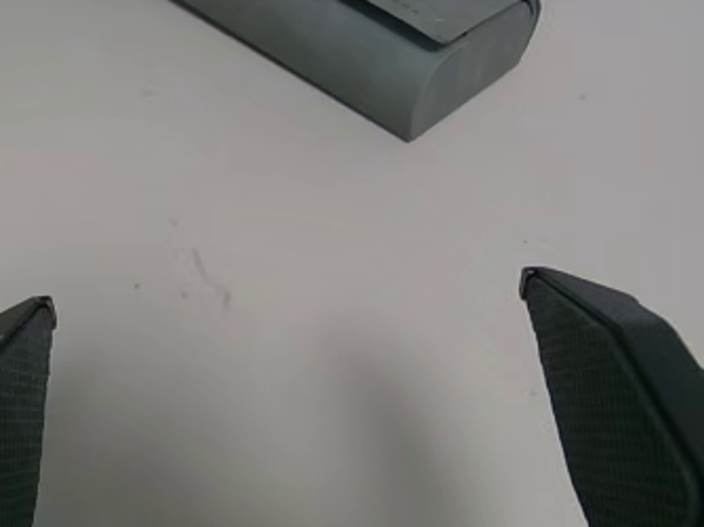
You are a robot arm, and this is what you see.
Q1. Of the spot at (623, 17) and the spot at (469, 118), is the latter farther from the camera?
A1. Nope

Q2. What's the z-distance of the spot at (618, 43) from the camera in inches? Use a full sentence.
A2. The depth at the spot at (618, 43) is 11.5 inches.

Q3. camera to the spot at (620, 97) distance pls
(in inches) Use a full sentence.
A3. The spot at (620, 97) sits 10.7 inches from the camera.

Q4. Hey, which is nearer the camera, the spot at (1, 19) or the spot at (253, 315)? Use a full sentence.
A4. Of the spot at (253, 315) and the spot at (1, 19), the one nearer the lens is the spot at (253, 315).

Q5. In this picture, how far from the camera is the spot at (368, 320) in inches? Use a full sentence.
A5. The spot at (368, 320) sits 8.0 inches from the camera.

